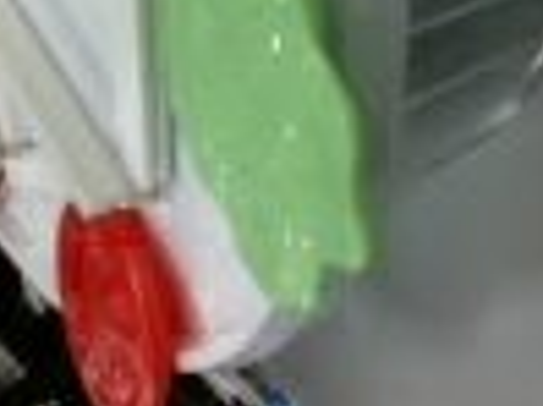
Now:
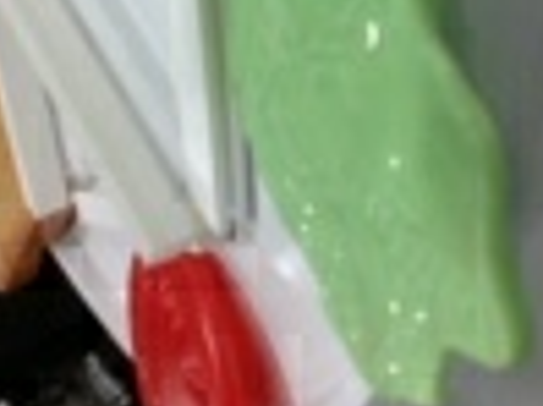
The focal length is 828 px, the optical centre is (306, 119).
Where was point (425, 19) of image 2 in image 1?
[311, 35]
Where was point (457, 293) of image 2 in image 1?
[331, 222]
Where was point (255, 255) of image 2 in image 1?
[174, 209]
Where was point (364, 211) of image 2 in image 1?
[267, 168]
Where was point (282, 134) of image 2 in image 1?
[204, 110]
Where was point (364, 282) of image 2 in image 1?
[266, 221]
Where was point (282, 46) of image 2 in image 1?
[206, 44]
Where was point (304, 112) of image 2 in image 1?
[222, 94]
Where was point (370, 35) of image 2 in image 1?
[275, 45]
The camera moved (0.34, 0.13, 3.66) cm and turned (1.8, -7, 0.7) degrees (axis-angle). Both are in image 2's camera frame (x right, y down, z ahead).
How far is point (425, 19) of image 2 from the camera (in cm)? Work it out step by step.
In image 1: (311, 35)
Lens distortion: small
Corrected for the turn = (311, 35) rotated by (-1.8, 7, -0.7) degrees = (412, 60)
Parallax in y = 60 − 19 = 41 px
Pixels from centre = 60 − 119 = -59 px
Depth = (focal length × move down − pixels from centre × move ahead) ÷ parallax = (828 × 0.13 − (-59) × 3.66) ÷ 41 = (107.64 − (-215.94)) ÷ 41 = 323.58 ÷ 41 = 7.9 cm
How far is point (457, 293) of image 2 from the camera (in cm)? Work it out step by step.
In image 1: (331, 222)
Lens distortion: small
Corrected for the turn = (331, 222) rotated by (-1.8, 7, -0.7) degrees = (435, 249)
Parallax in y = 249 − 293 = -44 px
Pixels from centre = 249 − 119 = 130 px
Depth = (focal length × move down − pixels from centre × move ahead) ÷ parallax = (828 × 0.13 − 130 × 3.66) ÷ (-44) = (107.64 − 475.8) ÷ (-44) = -368.16 ÷ (-44) = 8.4 cm
